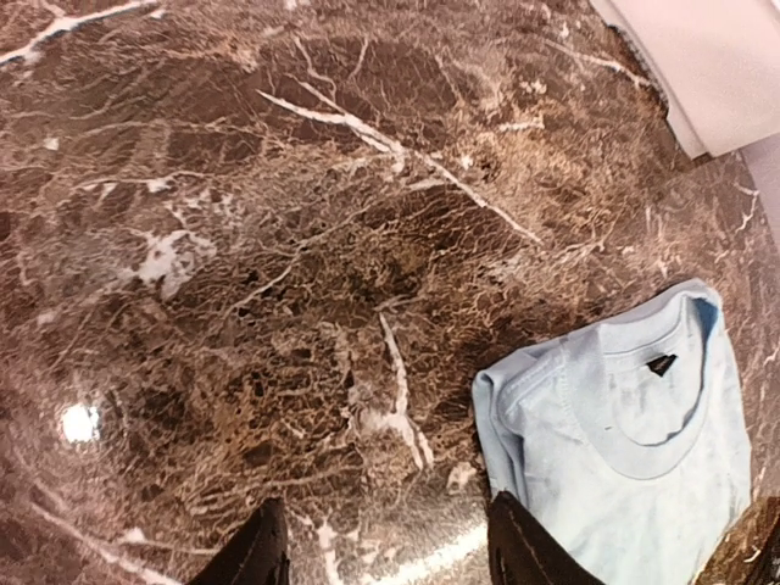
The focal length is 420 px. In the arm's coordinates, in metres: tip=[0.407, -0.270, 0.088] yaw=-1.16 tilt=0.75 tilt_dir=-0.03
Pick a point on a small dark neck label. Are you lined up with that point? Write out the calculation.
Small dark neck label: pixel (659, 366)
Going straight down, the gripper lands at: (322, 470)
Error right in the picture: about 0.189 m
Error up in the picture: about 0.036 m
Picture right, in the arm's axes = (cos(yaw), sin(yaw)) = (cos(-1.16), sin(-1.16)) = (0.399, -0.917)
Picture up, in the arm's axes = (-sin(yaw), cos(yaw)) = (0.917, 0.399)
Move = error right * picture right + error up * picture up = 0.189 * (0.399, -0.917) + 0.036 * (0.917, 0.399) = (0.108, -0.159) m
New position = tip + move = (0.407, -0.270) + (0.108, -0.159) = (0.515, -0.429) m
Distance to move = sqrt(0.108^2 + (-0.159)^2) = 0.192 m
Lined up (within 0.02 m)? 0.192 >= 0.02, so no
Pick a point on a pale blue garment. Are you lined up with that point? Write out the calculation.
Pale blue garment: pixel (627, 457)
Going straight down, the gripper lands at: (322, 470)
Error right in the picture: about 0.156 m
Error up in the picture: about -0.011 m, ignoring height (the point only appears above the landing spot because of the viewpoint)
Picture right, in the arm's axes = (cos(yaw), sin(yaw)) = (cos(-1.16), sin(-1.16)) = (0.399, -0.917)
Picture up, in the arm's axes = (-sin(yaw), cos(yaw)) = (0.917, 0.399)
Move = error right * picture right + error up * picture up = 0.156 * (0.399, -0.917) + (-0.011) * (0.917, 0.399) = (0.052, -0.147) m
New position = tip + move = (0.407, -0.270) + (0.052, -0.147) = (0.459, -0.417) m
Distance to move = sqrt(0.052^2 + (-0.147)^2) = 0.156 m
Lined up (within 0.02 m)? 0.156 >= 0.02, so no
